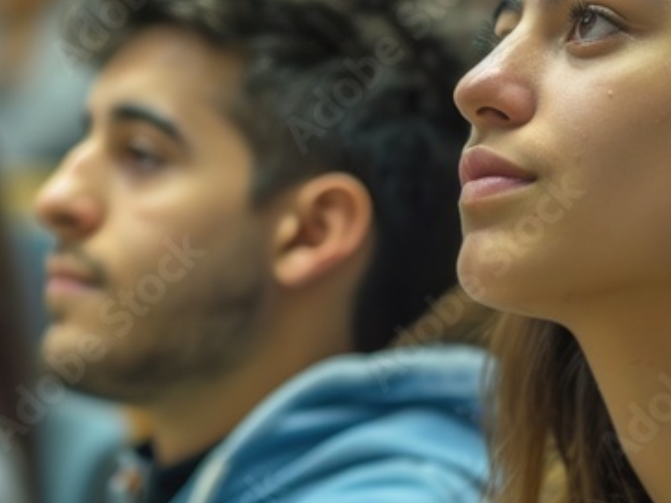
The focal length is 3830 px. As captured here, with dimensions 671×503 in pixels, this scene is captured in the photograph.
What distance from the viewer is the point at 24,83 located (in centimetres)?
963

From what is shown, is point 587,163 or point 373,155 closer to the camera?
point 587,163

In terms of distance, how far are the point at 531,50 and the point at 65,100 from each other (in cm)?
637

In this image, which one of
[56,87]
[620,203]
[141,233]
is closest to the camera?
[620,203]

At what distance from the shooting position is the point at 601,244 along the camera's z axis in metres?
2.22

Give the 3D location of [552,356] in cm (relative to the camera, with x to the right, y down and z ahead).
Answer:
(15, 7, 263)

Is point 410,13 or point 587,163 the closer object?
point 587,163

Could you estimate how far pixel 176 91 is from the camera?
3384mm

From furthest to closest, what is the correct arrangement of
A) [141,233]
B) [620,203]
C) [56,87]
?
[56,87] > [141,233] > [620,203]

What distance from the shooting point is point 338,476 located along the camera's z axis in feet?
10.2

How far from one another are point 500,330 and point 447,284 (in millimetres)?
674

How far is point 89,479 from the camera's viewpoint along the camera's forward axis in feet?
13.3

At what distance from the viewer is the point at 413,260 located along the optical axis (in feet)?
11.1

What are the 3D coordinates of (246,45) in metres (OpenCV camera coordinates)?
(-0.08, -0.18, 3.42)

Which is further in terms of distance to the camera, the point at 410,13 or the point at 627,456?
the point at 410,13

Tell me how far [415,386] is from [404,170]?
11.1 inches

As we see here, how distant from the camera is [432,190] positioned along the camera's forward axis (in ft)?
11.1

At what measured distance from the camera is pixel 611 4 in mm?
2286

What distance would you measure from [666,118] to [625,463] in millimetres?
381

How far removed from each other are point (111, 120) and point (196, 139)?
0.32 ft

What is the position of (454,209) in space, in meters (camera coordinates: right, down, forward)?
(0.10, -0.04, 3.38)

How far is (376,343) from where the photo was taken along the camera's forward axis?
11.2ft

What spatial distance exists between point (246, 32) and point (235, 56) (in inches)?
1.0
